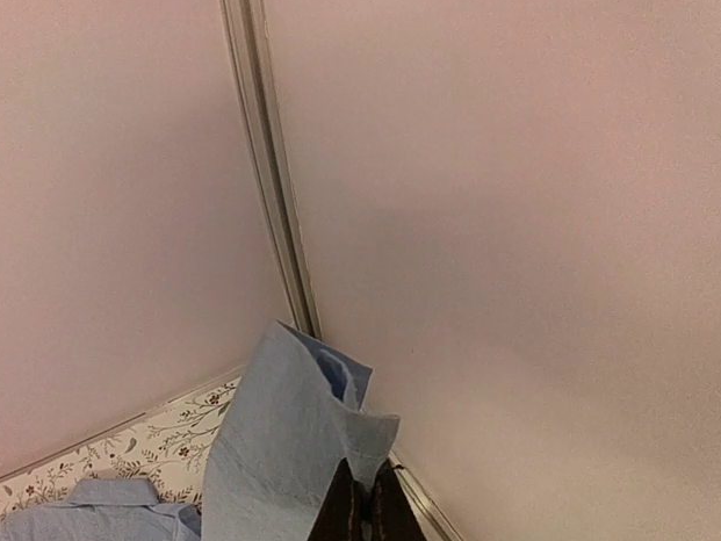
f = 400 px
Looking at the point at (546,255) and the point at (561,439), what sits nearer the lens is the point at (546,255).
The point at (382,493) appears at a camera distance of 73 millimeters.
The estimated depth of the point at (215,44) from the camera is 303 millimeters.
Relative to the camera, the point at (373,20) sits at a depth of 178 millimeters.
